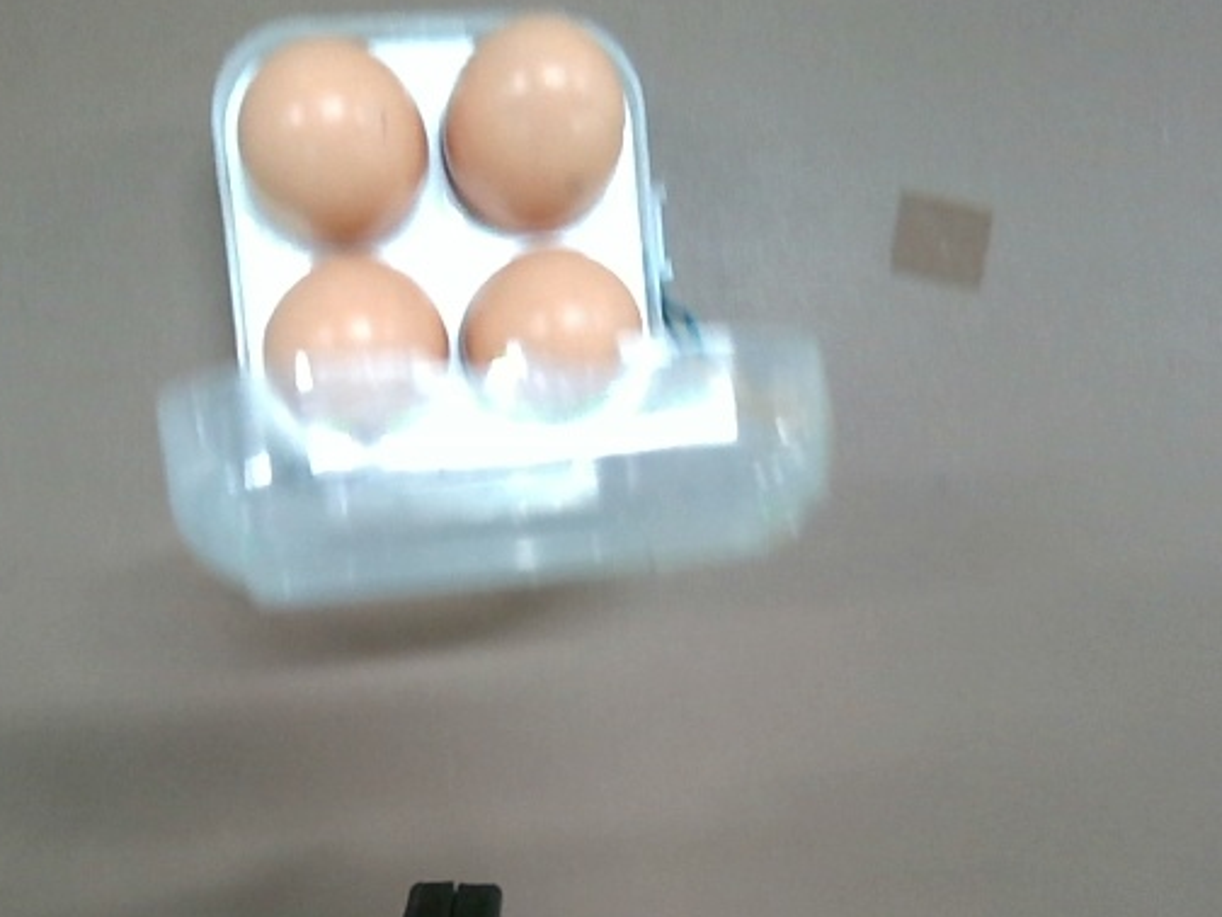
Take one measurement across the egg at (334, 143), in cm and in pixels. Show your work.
Actual span ≈ 4.0 cm
Opposite edges: (238, 143), (425, 143)
Apparent span = 425 - 238 = 187 px
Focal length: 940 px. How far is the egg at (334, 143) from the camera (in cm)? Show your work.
Distance = focal length · actual span / apparent span = 940 · 4.0 / 187 = 20.1 cm
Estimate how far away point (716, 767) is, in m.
0.27
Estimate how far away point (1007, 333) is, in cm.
27.5
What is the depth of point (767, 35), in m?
0.26
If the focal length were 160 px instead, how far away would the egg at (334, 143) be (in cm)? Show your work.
Distance = focal length · actual span / apparent span = 160 · 4.0 / 187 = 3.4 cm
